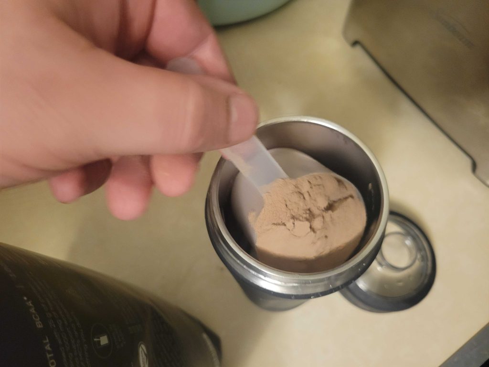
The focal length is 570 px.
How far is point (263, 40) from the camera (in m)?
0.466
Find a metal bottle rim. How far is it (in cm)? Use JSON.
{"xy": [284, 277], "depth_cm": 26.8}
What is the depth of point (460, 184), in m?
0.411
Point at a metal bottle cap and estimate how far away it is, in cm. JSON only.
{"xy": [395, 269], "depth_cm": 38.4}
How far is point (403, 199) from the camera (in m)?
0.403
